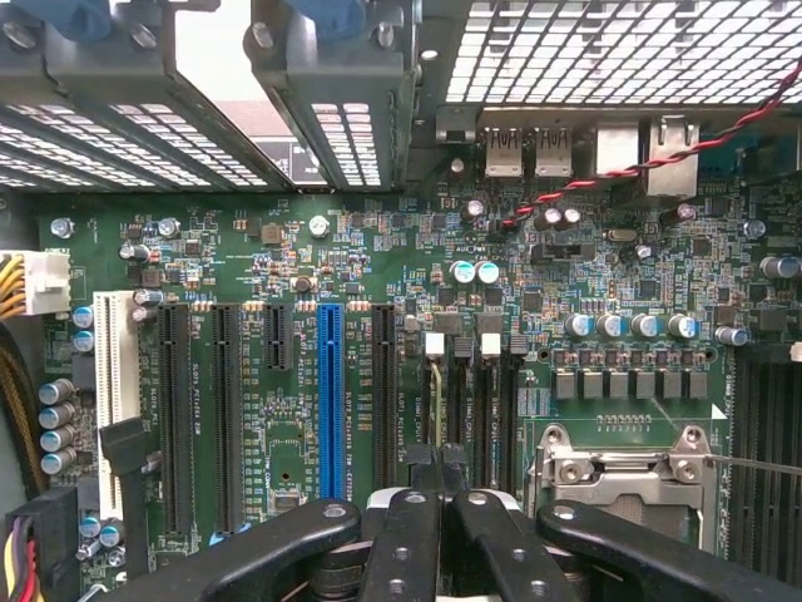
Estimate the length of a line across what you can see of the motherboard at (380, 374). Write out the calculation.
True span ≈ 26.5 cm
Endpoints: (66, 391), (732, 357)
Span in pixels = √((732 − 66)² + (391 − 357)²) = 667 px
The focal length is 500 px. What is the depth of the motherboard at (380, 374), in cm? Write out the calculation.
Depth = focal length × true span ÷ span in pixels = 500 × 26.5 ÷ 667 = 19.9 cm
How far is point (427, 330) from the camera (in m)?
0.19
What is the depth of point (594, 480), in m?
0.19
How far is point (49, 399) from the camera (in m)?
0.19
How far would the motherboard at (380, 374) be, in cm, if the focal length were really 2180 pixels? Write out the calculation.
Depth = focal length × true span ÷ span in pixels = 2180 × 26.5 ÷ 667 = 86.6 cm
